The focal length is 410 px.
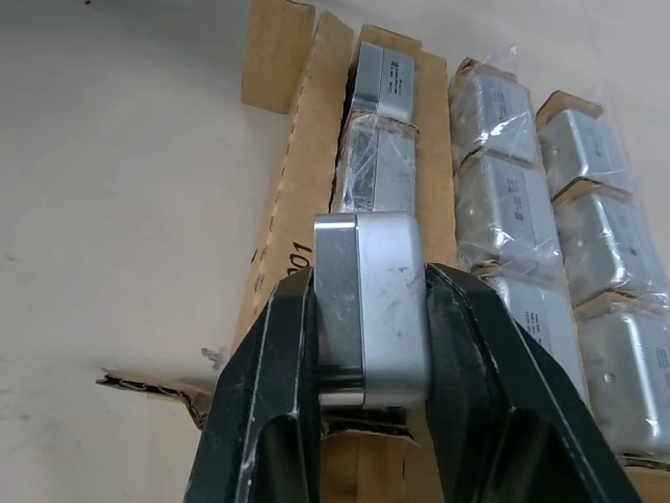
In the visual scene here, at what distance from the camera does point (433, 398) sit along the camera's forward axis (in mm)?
77

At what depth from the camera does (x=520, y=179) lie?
15.2 centimetres

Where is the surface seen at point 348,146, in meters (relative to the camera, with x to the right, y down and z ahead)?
(0.006, -0.036, 0.142)

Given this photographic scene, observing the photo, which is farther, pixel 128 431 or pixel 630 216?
pixel 630 216

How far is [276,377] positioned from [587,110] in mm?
196

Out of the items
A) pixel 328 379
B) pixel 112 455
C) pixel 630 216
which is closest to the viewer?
pixel 328 379

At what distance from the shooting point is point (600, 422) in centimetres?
12.0

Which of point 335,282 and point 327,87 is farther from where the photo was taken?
point 327,87

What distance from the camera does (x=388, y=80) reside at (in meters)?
0.17

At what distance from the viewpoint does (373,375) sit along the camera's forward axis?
0.245 feet

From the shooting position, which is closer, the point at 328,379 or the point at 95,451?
the point at 328,379

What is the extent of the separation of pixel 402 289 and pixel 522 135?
0.394ft

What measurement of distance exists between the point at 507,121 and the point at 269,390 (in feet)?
0.50

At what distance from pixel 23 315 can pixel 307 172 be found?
0.326 ft

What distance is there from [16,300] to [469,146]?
16.3cm

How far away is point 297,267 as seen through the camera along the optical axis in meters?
0.12

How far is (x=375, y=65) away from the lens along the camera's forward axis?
0.17 m

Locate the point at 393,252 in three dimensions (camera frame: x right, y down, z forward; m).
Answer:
(0.013, 0.000, 0.085)

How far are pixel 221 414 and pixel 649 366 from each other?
0.13 metres

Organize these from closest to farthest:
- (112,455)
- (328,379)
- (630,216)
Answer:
(328,379), (112,455), (630,216)

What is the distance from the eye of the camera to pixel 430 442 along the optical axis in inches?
3.97

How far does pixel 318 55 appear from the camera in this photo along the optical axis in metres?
0.18

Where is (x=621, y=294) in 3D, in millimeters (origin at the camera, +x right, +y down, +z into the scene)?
(98, 15, 137)
